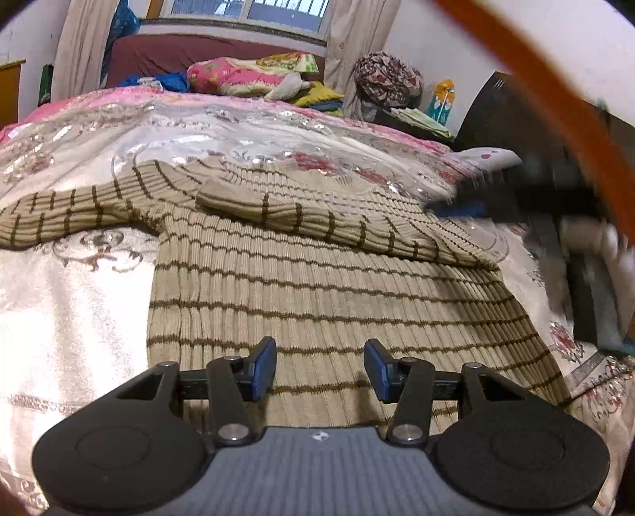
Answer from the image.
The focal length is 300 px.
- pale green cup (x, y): pale green cup not visible
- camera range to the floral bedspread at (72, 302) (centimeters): 14.1
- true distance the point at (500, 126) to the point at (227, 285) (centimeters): 160.9
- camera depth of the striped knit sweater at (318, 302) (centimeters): 20.9
